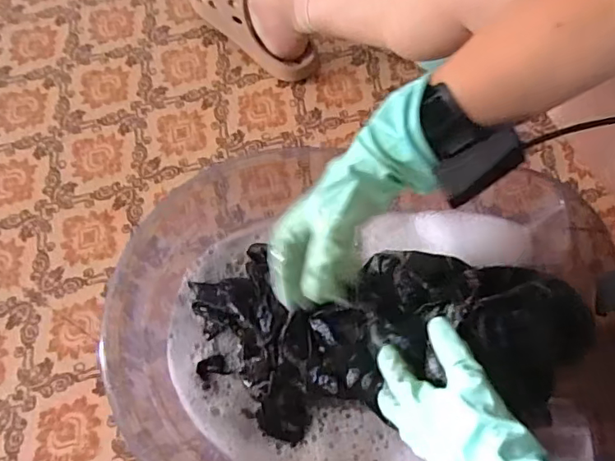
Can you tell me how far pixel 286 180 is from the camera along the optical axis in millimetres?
747

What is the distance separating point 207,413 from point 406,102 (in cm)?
39.9

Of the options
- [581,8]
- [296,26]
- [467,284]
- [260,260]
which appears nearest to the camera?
[581,8]

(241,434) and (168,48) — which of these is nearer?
(241,434)

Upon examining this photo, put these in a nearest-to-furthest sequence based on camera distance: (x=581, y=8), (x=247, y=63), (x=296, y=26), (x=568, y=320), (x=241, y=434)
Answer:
1. (x=581, y=8)
2. (x=568, y=320)
3. (x=241, y=434)
4. (x=296, y=26)
5. (x=247, y=63)

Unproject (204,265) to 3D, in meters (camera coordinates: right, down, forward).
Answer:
(-0.124, 0.042, 0.630)

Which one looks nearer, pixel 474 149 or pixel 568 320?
pixel 474 149

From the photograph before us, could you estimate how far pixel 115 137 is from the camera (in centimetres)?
77.9

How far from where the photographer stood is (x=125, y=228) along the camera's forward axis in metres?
0.720

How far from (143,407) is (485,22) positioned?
1.888 ft

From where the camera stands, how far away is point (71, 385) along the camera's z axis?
0.641 metres

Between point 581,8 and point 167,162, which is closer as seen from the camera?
point 581,8

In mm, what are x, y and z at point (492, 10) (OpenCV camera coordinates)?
(179, -212, 495)

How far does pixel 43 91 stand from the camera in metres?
0.812

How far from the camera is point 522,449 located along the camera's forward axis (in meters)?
0.346

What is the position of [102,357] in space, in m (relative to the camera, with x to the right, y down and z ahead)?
(-0.253, 0.156, 0.648)

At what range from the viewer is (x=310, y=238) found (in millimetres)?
461

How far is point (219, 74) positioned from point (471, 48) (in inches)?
20.65

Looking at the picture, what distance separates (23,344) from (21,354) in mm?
12

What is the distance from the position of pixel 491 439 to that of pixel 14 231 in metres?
0.658

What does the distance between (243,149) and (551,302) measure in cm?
48.0

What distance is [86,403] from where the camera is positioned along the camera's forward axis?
632 millimetres

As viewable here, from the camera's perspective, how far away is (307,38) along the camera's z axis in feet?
2.593
